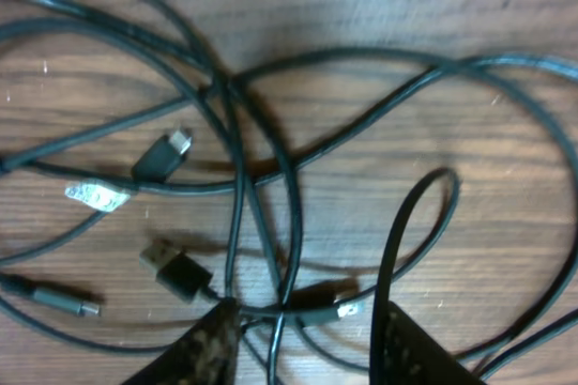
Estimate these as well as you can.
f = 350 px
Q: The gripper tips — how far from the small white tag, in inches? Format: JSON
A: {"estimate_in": 3.9}
